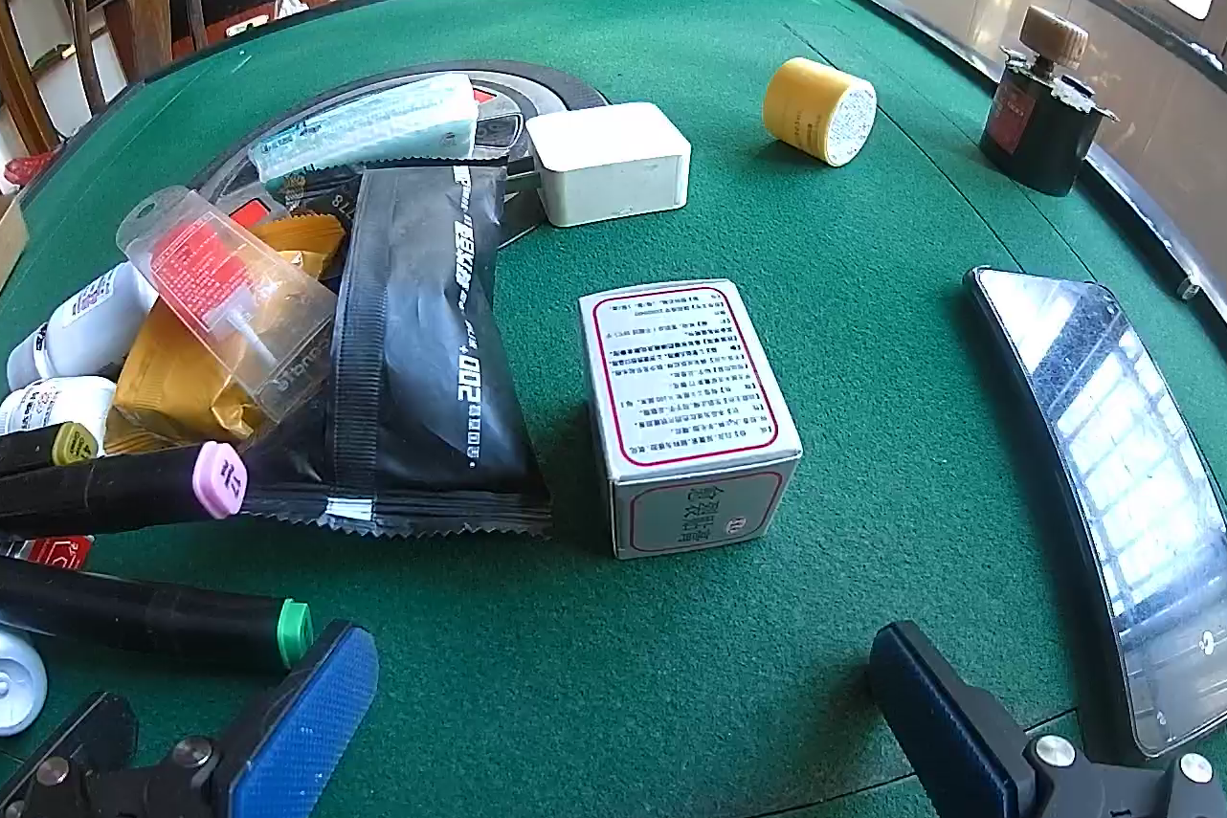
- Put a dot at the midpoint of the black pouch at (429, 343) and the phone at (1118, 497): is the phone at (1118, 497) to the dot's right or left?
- Right.
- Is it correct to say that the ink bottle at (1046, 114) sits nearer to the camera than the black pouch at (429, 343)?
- No.
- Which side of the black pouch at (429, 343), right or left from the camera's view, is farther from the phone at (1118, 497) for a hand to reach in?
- Left.
